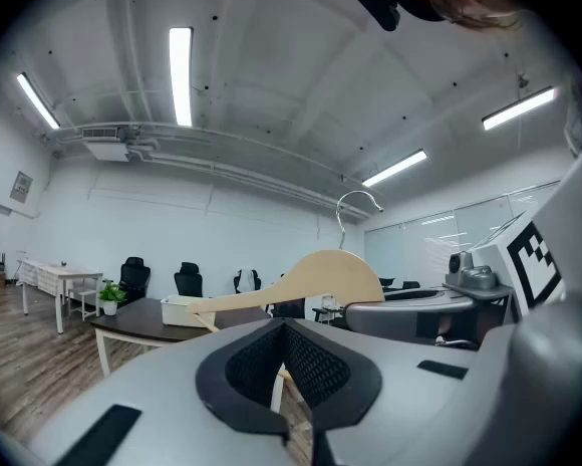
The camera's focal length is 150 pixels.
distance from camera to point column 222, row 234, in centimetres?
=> ~262.5 cm
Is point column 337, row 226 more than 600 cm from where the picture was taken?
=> no
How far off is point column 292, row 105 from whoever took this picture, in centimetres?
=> ~220.5 cm
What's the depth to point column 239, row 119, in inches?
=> ~95.1 in
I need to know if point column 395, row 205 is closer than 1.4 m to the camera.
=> no
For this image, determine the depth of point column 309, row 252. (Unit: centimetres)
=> ~330.0 cm
